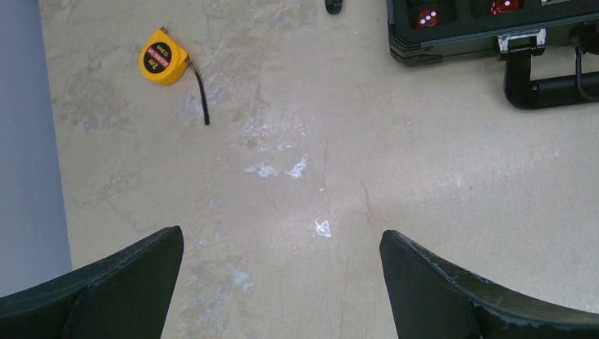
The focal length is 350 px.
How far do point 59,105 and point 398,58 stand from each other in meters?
0.455

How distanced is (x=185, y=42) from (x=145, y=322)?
0.405 meters

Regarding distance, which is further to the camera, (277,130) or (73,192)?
(73,192)

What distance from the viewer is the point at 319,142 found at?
384 mm

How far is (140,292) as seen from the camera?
106 millimetres

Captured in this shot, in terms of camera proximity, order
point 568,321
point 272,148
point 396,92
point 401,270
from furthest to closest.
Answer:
point 272,148 > point 396,92 > point 401,270 > point 568,321

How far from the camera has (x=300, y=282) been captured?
373 millimetres

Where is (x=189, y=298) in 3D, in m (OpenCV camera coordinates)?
(-0.127, 0.150, 0.405)

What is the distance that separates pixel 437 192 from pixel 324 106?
0.481 feet

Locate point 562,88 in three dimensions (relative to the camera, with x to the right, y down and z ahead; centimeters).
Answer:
(22.9, -7.0, 30.7)

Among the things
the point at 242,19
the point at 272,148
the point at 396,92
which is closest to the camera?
the point at 396,92

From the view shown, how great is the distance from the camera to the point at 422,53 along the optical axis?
1.079 ft

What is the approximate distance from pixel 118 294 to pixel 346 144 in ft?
1.001

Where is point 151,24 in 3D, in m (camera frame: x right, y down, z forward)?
(-0.194, -0.190, 0.462)

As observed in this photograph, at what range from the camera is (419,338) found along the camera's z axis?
101mm

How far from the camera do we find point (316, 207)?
0.377 m

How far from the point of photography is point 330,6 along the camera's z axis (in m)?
0.390

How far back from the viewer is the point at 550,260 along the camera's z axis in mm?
314

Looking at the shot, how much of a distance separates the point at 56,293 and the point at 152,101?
0.409m

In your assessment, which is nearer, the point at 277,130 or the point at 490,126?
the point at 490,126

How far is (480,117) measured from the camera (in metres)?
0.343

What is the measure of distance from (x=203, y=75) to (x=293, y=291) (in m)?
0.275

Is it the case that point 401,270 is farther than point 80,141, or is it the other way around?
point 80,141
